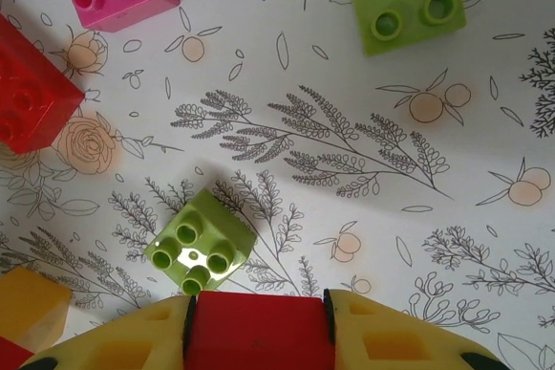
Is the red lego brick at (259, 344) closer to the camera or farther from it than the small green brick at (202, 244)?
a) farther
b) closer
b)
Is the small green brick at (202, 244) too wide for fingers limited to a 2 inches opening?
a) Yes
b) No
b)
